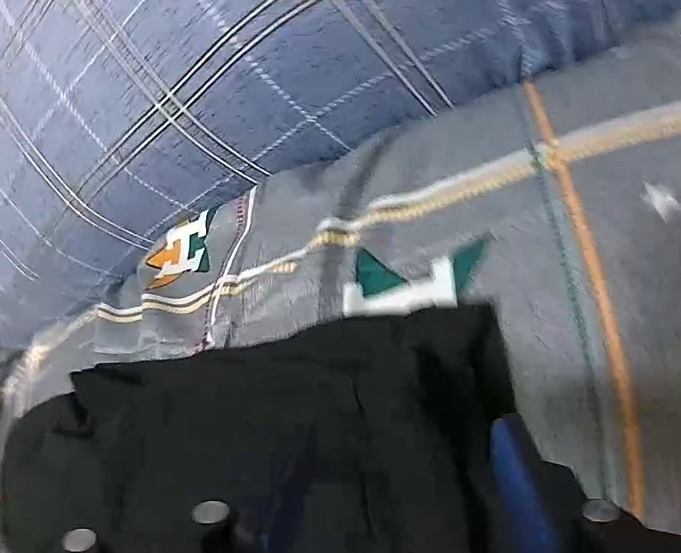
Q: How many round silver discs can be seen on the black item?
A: Three discs
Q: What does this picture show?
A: It shows a close view of patterned blue and grey fabrics with a black item in front of them.
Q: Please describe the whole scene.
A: Blue plaid fabric fills the top of the view, above a grey fabric printed with stripes, a small white star and team-style letter logos. A black item with round silver discs covers much of the bottom, and a bit of bright blue shows near its right side.
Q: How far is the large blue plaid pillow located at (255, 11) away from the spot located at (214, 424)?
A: around 25.7 centimeters
